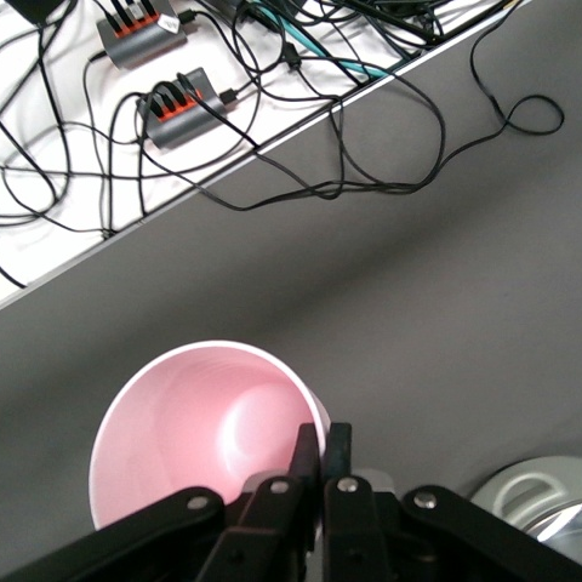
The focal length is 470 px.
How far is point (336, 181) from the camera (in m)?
0.567
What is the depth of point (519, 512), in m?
0.446
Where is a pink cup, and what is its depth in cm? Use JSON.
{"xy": [210, 417], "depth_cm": 19.9}
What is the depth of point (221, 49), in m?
0.571
